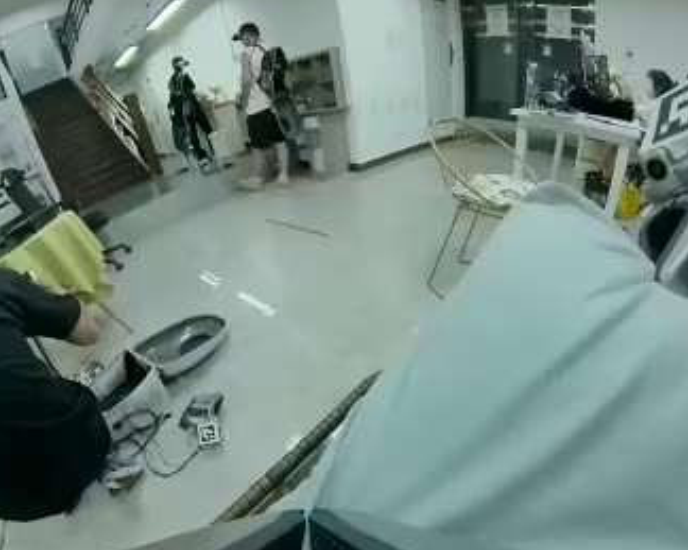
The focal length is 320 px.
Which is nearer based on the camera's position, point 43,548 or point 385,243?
point 43,548

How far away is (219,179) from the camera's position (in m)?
3.539

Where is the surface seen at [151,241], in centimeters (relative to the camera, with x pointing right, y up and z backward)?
(-181.5, 39.4, -280.2)

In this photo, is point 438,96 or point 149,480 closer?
point 149,480

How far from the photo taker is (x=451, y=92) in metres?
4.600

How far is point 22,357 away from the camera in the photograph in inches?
19.11

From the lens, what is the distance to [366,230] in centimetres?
227.8

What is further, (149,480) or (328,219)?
(328,219)

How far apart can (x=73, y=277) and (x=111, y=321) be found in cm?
66.0

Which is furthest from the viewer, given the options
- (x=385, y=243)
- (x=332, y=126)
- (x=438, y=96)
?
(x=438, y=96)

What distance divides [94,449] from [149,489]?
11.77 inches

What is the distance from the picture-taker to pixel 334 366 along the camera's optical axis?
1.205 meters

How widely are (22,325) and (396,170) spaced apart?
3.481 meters

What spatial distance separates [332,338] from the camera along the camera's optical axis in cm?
134.5

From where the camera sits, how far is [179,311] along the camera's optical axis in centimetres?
167.8

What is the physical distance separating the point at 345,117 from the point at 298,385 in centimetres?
311.5

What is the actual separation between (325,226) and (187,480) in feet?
6.385

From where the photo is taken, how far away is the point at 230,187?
364.3 centimetres

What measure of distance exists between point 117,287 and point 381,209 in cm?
211.6

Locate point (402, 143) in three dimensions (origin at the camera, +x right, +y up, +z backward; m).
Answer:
(0.735, 1.662, -4.051)

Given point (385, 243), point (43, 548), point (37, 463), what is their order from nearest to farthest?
point (37, 463), point (43, 548), point (385, 243)

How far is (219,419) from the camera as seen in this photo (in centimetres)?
101.7

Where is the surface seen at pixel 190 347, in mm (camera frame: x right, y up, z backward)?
(-704, -311, -1333)
